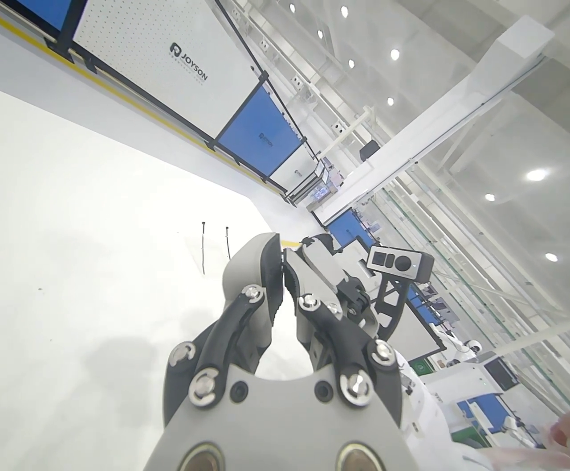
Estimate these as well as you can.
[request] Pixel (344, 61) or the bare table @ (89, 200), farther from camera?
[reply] Pixel (344, 61).
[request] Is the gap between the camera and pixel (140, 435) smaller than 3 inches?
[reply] No.
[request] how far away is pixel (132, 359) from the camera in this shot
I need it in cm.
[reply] 20.7 centimetres.
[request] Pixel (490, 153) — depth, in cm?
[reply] 277.0 centimetres.
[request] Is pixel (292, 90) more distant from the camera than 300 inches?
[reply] No.
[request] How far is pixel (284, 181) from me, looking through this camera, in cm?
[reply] 354.4 centimetres.
